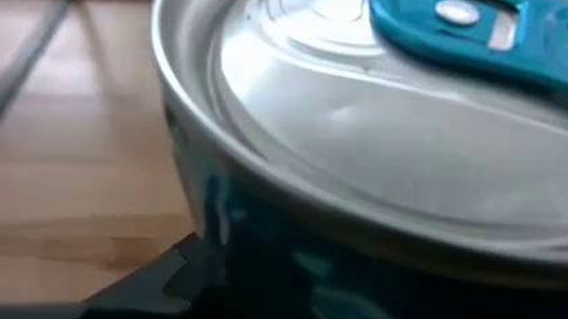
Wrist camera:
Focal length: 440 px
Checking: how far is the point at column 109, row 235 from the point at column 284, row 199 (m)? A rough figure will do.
0.19 m
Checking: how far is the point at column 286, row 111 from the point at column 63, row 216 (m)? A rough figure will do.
0.18 m
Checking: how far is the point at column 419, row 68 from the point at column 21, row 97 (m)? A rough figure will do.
0.27 m
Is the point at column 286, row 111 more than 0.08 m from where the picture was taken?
yes
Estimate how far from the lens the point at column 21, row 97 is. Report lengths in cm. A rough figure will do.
29 cm
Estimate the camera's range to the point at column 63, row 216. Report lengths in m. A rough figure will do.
0.24 m
